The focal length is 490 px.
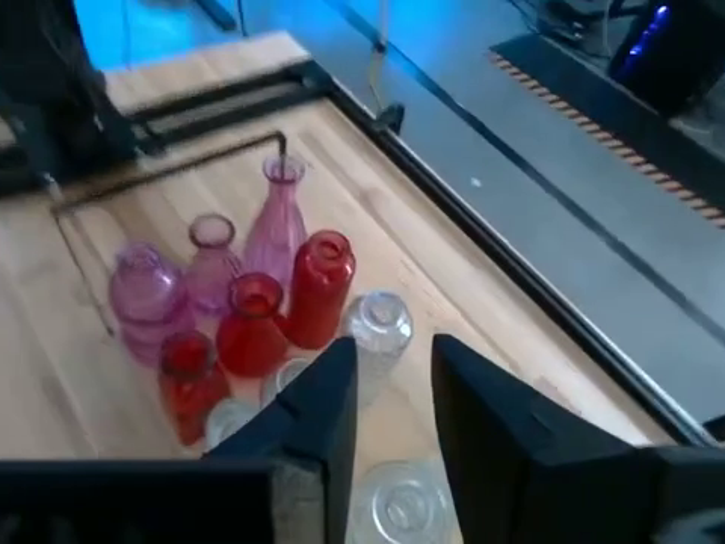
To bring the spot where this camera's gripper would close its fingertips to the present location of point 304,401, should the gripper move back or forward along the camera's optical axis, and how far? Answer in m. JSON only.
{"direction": "back", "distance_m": 0.036}

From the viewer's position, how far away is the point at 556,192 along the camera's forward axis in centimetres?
213.7

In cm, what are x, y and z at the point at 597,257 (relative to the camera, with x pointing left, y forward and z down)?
(-92.4, 195.7, -5.6)

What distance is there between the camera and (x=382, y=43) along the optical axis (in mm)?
2556

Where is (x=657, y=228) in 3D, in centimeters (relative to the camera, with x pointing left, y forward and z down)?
(-127.0, 213.9, -18.5)

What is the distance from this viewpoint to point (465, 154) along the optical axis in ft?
7.084

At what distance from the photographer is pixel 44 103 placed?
509mm

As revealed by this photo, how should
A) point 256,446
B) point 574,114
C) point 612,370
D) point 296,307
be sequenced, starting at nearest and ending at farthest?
point 256,446, point 296,307, point 612,370, point 574,114

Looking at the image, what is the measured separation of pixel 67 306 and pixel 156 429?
167 mm

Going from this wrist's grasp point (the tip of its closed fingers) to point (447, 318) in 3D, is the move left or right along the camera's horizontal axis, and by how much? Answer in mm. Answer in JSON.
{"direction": "right", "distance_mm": 93}

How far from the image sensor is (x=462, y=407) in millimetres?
82

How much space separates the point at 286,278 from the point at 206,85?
42.0cm

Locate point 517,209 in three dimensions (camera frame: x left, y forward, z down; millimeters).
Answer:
(-630, 2023, -255)

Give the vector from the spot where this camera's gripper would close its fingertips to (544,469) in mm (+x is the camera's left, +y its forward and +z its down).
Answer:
(-13, -53, 4)

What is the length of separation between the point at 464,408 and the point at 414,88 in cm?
247.9

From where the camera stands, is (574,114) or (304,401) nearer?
(304,401)

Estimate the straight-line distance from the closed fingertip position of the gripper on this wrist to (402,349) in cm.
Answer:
25.9

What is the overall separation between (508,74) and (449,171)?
3.028ft

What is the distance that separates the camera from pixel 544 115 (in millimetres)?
2463

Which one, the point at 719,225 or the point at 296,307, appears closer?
the point at 296,307

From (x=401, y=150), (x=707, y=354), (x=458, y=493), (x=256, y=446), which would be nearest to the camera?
(x=256, y=446)

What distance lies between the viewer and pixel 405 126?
2187mm

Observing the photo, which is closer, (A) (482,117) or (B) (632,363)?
(B) (632,363)

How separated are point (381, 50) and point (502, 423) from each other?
2.710 metres

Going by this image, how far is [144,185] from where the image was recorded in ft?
1.991

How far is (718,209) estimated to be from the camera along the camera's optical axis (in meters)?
2.274

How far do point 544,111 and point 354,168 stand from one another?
211.2cm
